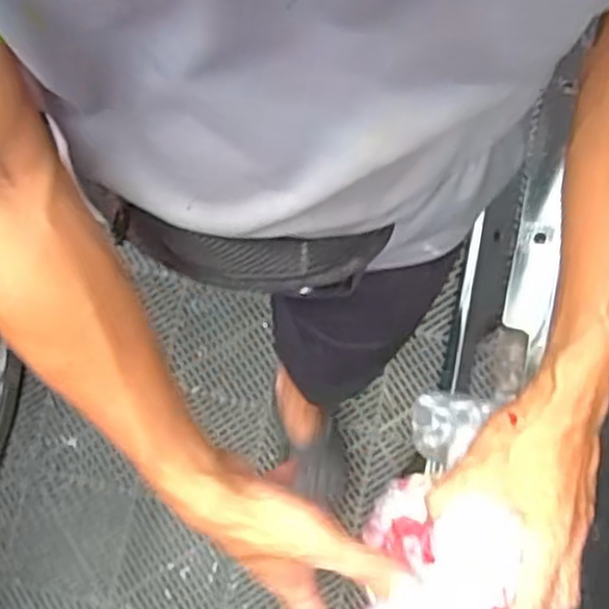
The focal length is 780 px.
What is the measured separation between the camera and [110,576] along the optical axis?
53.80 inches

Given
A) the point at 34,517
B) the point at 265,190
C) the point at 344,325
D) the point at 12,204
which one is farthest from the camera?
the point at 34,517

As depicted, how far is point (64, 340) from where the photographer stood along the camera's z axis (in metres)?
0.400

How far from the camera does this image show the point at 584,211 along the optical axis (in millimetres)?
479

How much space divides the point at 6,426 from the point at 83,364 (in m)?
1.029

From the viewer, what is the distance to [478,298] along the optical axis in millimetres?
1423

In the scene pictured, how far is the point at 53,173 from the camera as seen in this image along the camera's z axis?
1.276 feet

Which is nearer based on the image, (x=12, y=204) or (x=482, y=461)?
(x=12, y=204)

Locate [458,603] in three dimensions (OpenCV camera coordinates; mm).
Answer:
(95, 186, 507)

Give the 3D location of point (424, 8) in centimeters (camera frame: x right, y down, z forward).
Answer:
(4.5, -11.3, 29.4)

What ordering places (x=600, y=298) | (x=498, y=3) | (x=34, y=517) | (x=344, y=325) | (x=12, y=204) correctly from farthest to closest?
(x=34, y=517) > (x=344, y=325) > (x=600, y=298) > (x=12, y=204) > (x=498, y=3)

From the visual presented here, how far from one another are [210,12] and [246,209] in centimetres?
15.9

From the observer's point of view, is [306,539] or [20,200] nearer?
[20,200]

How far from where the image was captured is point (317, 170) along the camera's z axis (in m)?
0.409

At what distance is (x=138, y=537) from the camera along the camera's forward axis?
1.378 meters

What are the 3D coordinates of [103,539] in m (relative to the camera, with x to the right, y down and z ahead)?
(-0.358, 0.416, 1.375)

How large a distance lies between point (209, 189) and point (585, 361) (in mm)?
247

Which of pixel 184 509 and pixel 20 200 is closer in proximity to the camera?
pixel 20 200

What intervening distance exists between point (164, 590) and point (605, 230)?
1134mm

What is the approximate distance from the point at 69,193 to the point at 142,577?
1123 mm

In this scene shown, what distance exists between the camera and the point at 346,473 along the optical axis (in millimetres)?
1394

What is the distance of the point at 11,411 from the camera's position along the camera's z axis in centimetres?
134.5

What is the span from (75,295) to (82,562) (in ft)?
3.622
